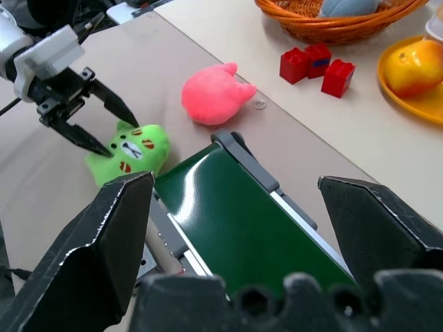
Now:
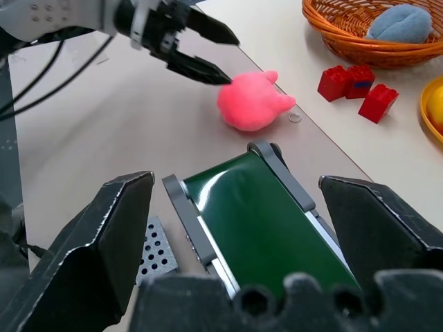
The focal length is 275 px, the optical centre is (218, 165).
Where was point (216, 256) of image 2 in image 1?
[188, 249]
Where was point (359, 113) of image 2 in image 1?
[322, 90]
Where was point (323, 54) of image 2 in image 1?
[282, 39]
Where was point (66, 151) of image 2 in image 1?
[39, 172]
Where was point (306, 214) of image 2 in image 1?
[271, 194]
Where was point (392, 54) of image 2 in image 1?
[343, 29]
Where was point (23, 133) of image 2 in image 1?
out of view
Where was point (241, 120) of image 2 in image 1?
[206, 115]
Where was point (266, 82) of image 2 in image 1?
[226, 74]
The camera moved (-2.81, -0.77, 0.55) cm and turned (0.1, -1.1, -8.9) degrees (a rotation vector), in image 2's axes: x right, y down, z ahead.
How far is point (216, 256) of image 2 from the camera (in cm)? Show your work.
Same point in image 1: (188, 249)
Lens distortion: small
With the camera's turn undone = (188, 249) rotated by (-0.1, 1.1, 8.9) degrees = (181, 244)
Parallax in x = 181 - 216 = -35 px
Pixels from centre = 181 - 218 = -37 px
Depth = (focal length · move right - pixels from centre · move ahead) / parallax = (275 · (-2.81) - (-37) · 0.55) / (-35) = (-772.75 - (-20.35)) / (-35) = -752.4 / (-35) = 21.5 cm
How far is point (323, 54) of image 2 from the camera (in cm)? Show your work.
Same point in image 1: (282, 39)
Lens distortion: small
With the camera's turn undone = (282, 39) rotated by (-0.1, 1.1, 8.9) degrees = (306, 51)
Parallax in x = 306 - 323 = -17 px
Pixels from centre = 306 - 218 = 88 px
Depth = (focal length · move right - pixels from centre · move ahead) / parallax = (275 · (-2.81) - 88 · 0.55) / (-17) = (-772.75 - 48.4) / (-17) = -821.15 / (-17) = 48.3 cm
